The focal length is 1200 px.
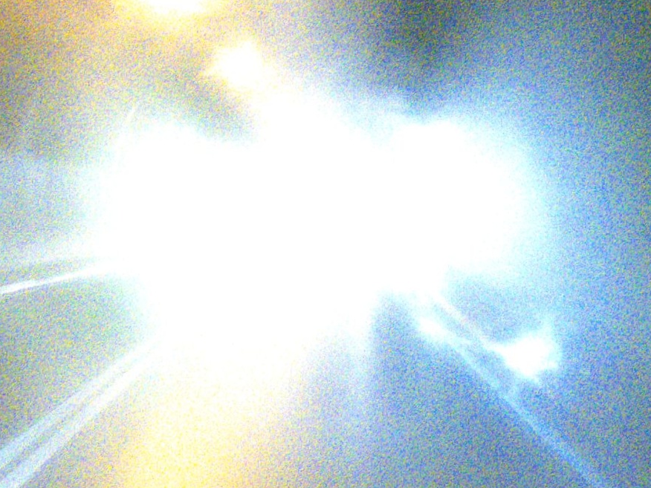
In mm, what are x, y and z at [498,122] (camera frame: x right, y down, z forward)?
(3415, -2290, 23657)

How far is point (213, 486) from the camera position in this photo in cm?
671

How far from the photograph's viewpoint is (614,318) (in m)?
13.7

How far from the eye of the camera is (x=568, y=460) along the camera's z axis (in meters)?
7.73

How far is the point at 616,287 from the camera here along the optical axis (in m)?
13.4

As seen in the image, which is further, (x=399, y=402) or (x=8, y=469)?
(x=399, y=402)

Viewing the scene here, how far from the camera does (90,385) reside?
1019 centimetres

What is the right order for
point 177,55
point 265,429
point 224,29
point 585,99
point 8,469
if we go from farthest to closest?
point 177,55, point 224,29, point 585,99, point 265,429, point 8,469

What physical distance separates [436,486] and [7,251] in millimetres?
20623

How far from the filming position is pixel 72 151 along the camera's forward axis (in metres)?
31.7

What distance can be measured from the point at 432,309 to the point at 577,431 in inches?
436

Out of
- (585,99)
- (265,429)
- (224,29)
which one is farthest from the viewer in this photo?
(224,29)

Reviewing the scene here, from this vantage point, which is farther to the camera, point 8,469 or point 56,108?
point 56,108

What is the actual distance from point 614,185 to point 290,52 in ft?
50.8

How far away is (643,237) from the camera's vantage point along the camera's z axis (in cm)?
1266

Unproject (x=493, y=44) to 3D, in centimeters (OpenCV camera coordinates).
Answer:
(298, -338, 2130)

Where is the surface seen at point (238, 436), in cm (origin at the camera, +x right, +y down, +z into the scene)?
(-59, 125, 823)

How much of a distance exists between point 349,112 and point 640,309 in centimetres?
3633

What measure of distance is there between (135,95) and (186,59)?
23.3 feet

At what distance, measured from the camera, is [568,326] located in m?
14.3

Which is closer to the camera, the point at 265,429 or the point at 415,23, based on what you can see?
the point at 265,429

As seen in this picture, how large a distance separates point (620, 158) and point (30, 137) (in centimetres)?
1726

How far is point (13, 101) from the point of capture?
84.7ft
